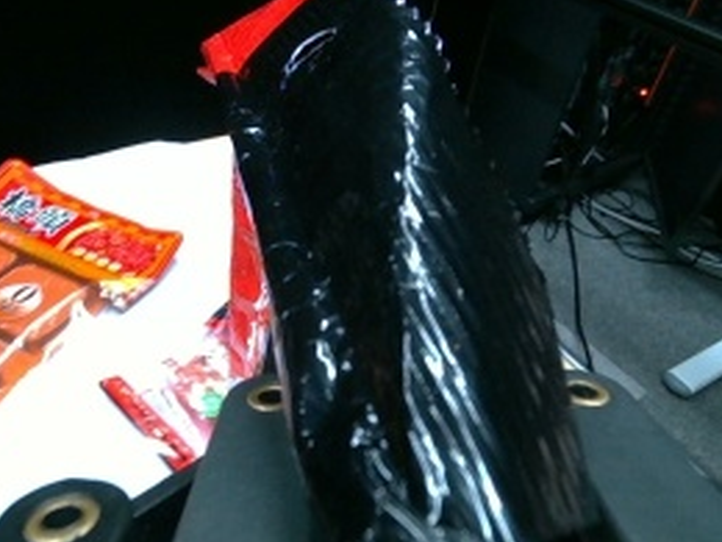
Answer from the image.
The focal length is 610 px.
In this photo, does the small packet at (184, 396) lie less than 20 cm from the point the shot was taken from?

No.

What depth would a depth sensor at the camera report for the bag at (392, 268)? [cm]

6.4 cm.

How far is pixel (198, 262) from me, looking through this camera? [cm]

50.0 cm.

In terms of depth, which comes first from the camera: pixel (165, 309) or pixel (612, 201)?

Pixel (165, 309).

